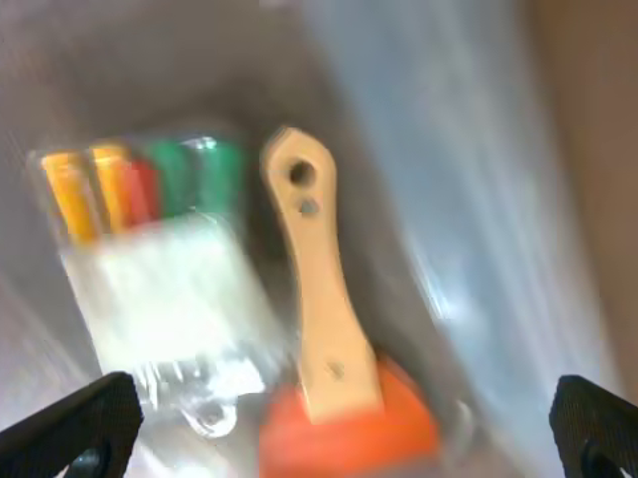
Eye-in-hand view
The wooden-handled scraper seen at <315, 306>: left or right of the hand? -> Left.
In the approach direction, what's the distance between the fingertips and the wooden-handled scraper seen at <315, 306>? (in m) -> Approx. 0.071 m.
